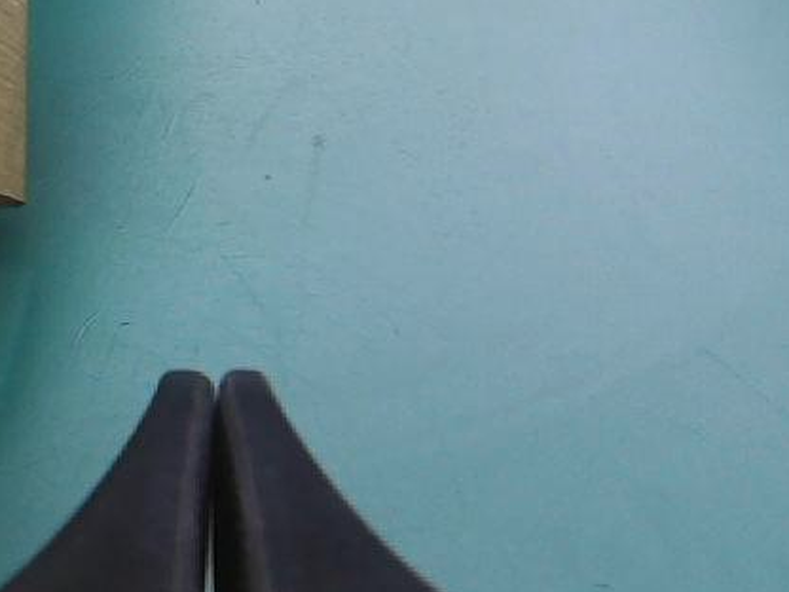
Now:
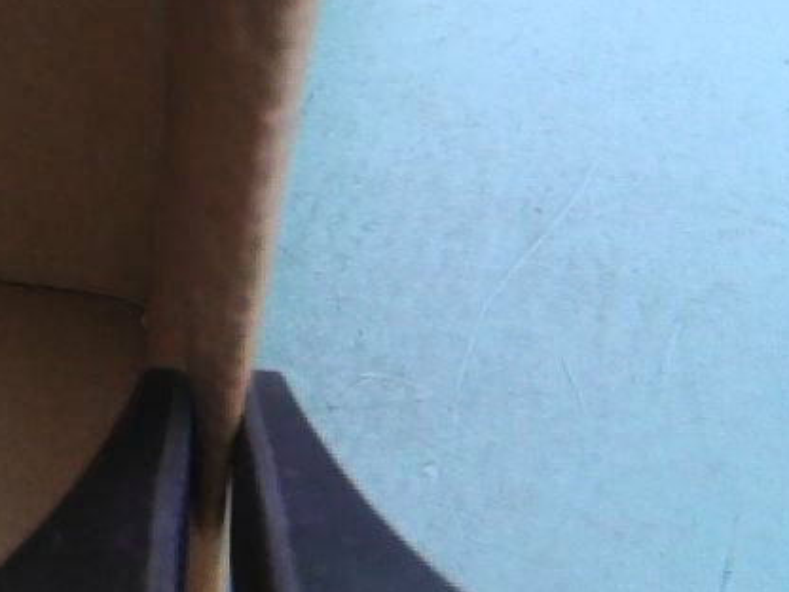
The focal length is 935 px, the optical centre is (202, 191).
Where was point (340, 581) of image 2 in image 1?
on the gripper
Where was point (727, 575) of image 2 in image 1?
[188, 196]
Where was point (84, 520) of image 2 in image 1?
on the gripper
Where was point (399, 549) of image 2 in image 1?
on the gripper
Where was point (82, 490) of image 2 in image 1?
on the gripper
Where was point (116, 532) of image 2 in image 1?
on the gripper
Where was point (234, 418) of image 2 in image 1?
on the gripper
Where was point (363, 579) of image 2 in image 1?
on the gripper
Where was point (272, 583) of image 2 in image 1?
on the gripper
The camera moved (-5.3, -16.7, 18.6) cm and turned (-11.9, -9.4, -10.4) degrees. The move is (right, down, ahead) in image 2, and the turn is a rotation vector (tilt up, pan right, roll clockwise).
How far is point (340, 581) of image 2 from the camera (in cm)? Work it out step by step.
Match in image 1: it moves with the camera, so can't triangulate
Estimated depth ≈ 7.4 cm
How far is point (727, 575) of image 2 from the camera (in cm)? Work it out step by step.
Match in image 1: (188, 196)
Lens distortion: small
With the camera's turn undone = (188, 196) rotated by (11.9, 9.4, 10.4) degrees = (361, 10)
Parallax in y = 10 - 575 = -565 px
Pixels from centre = 10 - 191 = -181 px
Depth = (focal length · move down - pixels from centre · move ahead) / parallax = (935 · (-16.7) - (-181) · 18.6) / (-565) = (-15614.5 - (-3366.6)) / (-565) = -12247.9 / (-565) = 21.7 cm
